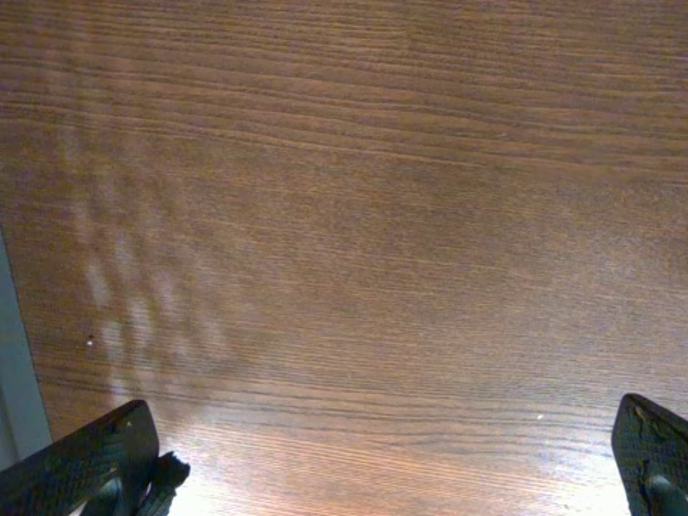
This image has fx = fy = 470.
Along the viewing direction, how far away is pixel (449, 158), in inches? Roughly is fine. 9
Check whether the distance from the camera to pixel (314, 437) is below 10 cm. No.
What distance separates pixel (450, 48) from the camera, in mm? 223
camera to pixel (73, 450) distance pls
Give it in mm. 76
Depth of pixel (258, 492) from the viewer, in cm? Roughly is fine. 31
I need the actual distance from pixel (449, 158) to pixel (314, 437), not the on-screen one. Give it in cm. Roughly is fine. 19
